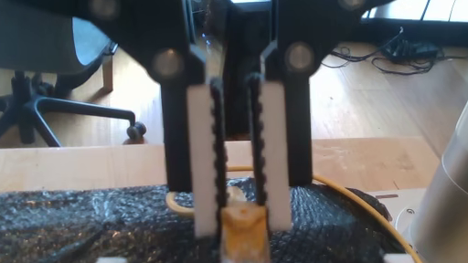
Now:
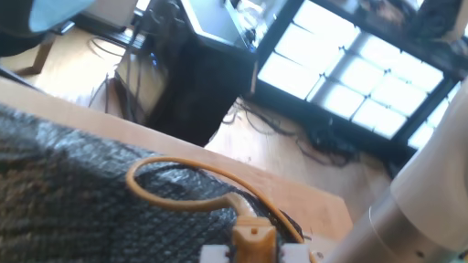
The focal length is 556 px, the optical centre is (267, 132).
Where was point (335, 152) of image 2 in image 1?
[415, 59]
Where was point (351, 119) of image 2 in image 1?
[422, 18]
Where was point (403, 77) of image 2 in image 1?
out of view
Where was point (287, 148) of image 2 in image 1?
[365, 72]
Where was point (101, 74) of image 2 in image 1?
hidden
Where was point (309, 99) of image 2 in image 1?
[372, 16]
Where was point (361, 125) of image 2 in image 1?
[435, 20]
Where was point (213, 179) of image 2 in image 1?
hidden
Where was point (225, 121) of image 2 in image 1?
hidden
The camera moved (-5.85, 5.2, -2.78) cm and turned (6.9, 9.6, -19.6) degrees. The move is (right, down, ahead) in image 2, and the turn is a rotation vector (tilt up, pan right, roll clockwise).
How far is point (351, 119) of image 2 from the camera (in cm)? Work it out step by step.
Match in image 1: (422, 18)
Lens distortion: small
With the camera's turn undone = (422, 18) rotated by (-6.9, -9.6, 19.6) degrees = (342, 128)
Disparity in x = 342 - 351 = -9 px, too small to triangulate
Estimated depth ≈ 304.3 cm
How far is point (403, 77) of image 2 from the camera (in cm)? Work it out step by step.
Match in image 1: out of view, so can't triangulate
Estimated depth ≈ 291.7 cm
